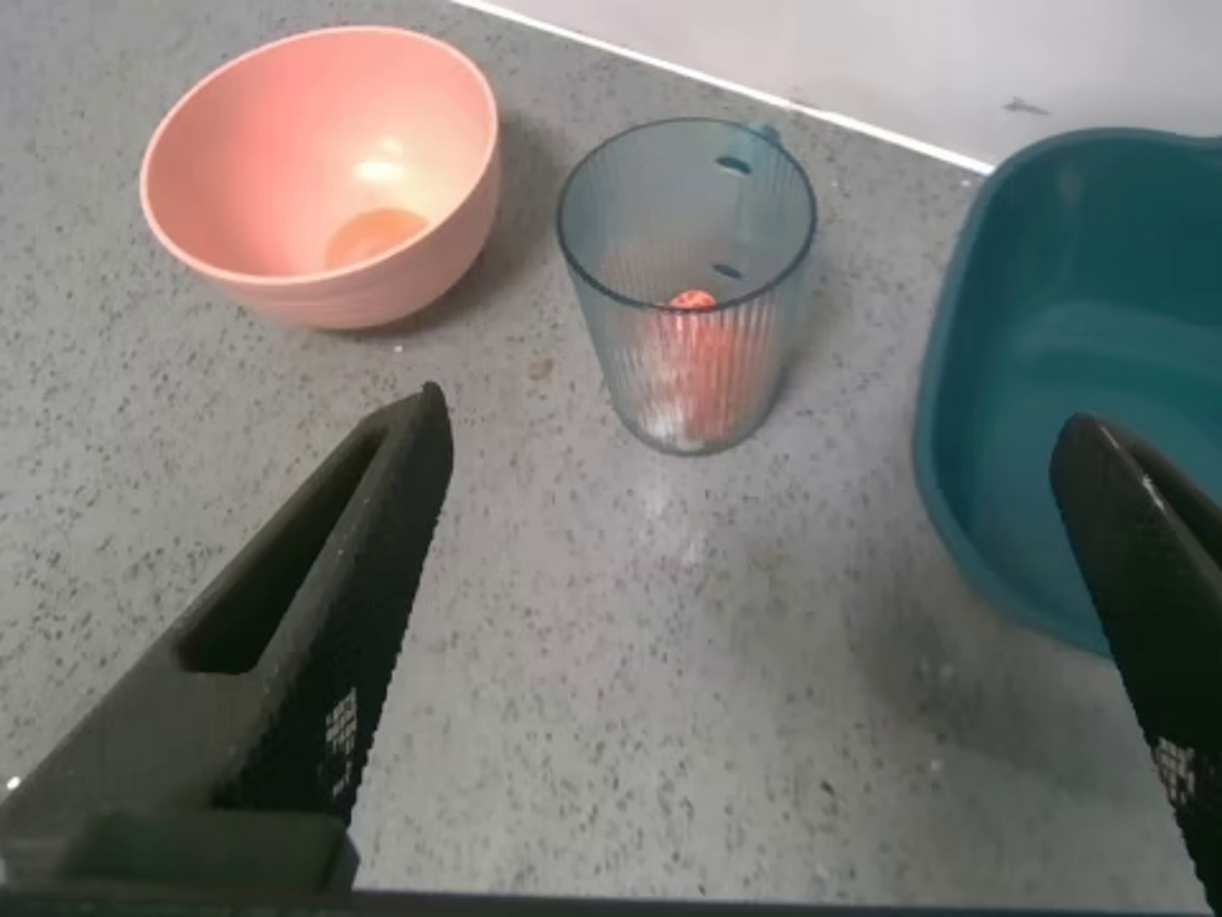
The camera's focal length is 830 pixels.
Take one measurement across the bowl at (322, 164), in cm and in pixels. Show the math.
Physical size ≈ 14.4 cm
Edges: (141, 178), (497, 178)
Apparent size = 497 - 141 = 356 px
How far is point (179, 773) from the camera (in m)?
0.066
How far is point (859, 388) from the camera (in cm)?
35.8
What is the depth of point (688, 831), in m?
0.281
